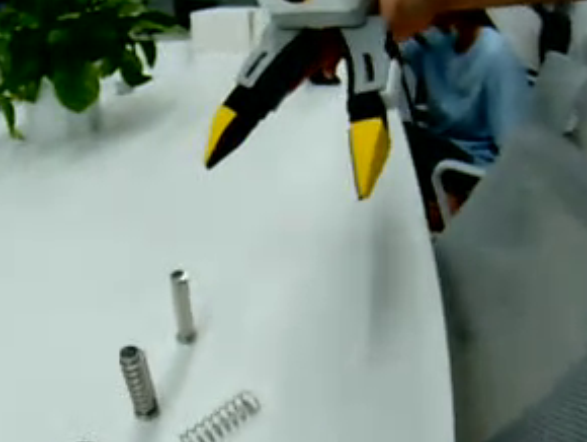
From the camera's viewpoint, the farther of the spot at pixel column 270, row 392 and the spot at pixel column 241, row 59 is the spot at pixel column 241, row 59.
The scene depth at the spot at pixel column 171, row 134 is 0.68 m.
Between the spot at pixel column 369, row 359 and the spot at pixel column 171, row 134, the distance is 0.52 m.
Along the camera's viewing axis, the spot at pixel column 312, row 13 is 0.28 m out.
